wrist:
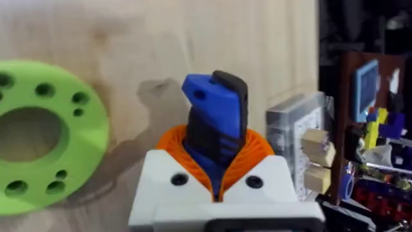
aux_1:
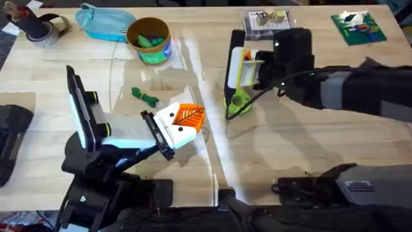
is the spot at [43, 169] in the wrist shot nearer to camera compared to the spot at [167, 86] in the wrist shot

yes

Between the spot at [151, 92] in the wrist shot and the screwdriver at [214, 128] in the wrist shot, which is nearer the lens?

screwdriver at [214, 128] in the wrist shot

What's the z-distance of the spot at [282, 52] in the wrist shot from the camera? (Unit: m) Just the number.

0.359

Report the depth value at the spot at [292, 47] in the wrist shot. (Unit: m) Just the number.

0.379

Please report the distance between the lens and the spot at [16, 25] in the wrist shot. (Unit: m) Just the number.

0.136

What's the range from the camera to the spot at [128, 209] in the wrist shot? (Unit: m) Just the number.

0.209

